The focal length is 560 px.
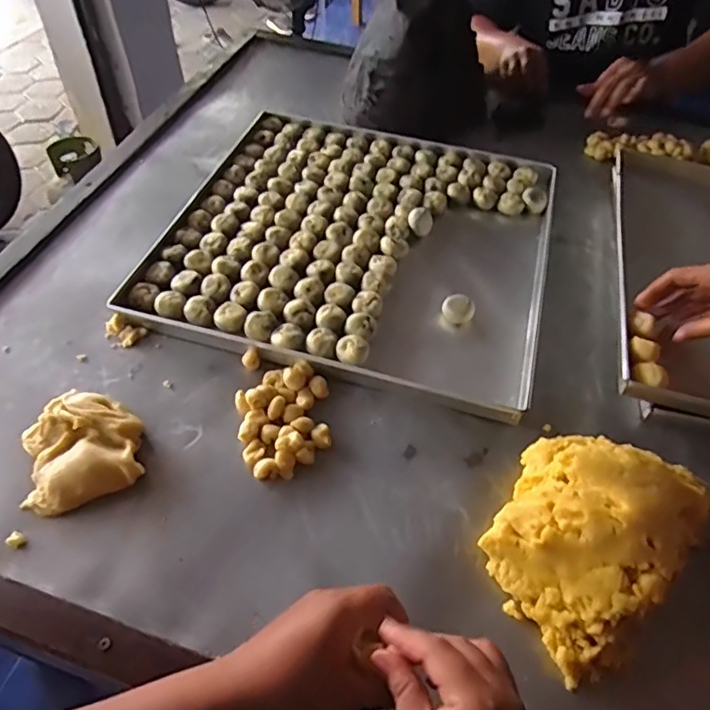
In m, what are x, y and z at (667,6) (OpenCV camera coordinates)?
(0.617, -0.688, 1.100)

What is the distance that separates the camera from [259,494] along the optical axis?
21.91 inches

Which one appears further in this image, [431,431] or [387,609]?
[431,431]

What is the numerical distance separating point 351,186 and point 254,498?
1.669 ft

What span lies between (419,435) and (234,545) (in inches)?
8.74

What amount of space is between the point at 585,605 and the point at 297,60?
3.732ft

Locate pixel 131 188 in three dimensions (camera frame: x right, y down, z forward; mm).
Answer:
(-346, -257, 860)

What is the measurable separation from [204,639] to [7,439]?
0.303 meters

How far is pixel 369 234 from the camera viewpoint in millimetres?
784

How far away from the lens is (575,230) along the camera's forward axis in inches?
33.34

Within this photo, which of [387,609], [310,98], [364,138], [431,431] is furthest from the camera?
[310,98]

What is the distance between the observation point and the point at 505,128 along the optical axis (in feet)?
3.325

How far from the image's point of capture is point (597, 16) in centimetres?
115.2

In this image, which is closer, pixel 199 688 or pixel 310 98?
pixel 199 688

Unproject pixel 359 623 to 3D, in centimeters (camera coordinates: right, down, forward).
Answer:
(0.3, 19.0, 39.3)

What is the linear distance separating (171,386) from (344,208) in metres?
0.366

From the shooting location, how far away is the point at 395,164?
0.891 m

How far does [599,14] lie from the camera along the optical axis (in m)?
1.149

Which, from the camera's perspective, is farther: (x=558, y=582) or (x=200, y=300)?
(x=200, y=300)

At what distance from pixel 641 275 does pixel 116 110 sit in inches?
69.23

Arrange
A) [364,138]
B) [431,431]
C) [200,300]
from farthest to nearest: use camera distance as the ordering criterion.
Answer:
[364,138] > [200,300] > [431,431]

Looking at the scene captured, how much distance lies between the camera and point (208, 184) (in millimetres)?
834

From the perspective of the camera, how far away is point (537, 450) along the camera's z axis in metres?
0.558
